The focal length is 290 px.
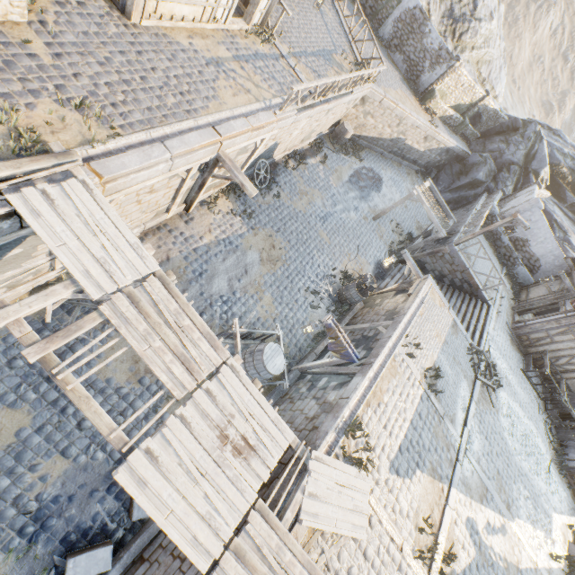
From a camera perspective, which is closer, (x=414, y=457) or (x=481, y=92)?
(x=414, y=457)

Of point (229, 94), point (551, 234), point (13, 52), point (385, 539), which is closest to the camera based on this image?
point (13, 52)

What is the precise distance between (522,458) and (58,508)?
15577mm

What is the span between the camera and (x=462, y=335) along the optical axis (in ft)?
40.8

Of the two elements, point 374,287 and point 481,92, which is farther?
point 481,92

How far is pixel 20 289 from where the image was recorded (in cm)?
407

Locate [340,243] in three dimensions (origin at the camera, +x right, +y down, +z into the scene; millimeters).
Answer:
(2822, -2301, 15180)

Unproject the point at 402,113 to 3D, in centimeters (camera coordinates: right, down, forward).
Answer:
(764, -1151, 1903)

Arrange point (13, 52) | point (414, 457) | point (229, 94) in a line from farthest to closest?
point (229, 94)
point (414, 457)
point (13, 52)

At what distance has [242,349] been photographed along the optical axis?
346 inches

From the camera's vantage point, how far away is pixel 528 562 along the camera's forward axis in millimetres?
9406

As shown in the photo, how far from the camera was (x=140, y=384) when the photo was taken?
7.57 metres

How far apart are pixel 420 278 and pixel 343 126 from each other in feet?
36.7

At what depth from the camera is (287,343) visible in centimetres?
1084

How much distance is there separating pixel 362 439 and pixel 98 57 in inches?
426

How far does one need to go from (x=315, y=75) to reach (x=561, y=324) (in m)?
17.1

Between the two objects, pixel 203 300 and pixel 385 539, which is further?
pixel 203 300

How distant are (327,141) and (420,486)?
18010 mm

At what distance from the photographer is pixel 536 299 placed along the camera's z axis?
17.4 m

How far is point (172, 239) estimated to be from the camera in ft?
31.4

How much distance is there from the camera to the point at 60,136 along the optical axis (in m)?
5.36

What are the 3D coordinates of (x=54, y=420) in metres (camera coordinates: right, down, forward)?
(-5.17, 2.94, 6.37)

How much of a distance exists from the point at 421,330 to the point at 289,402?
218 inches
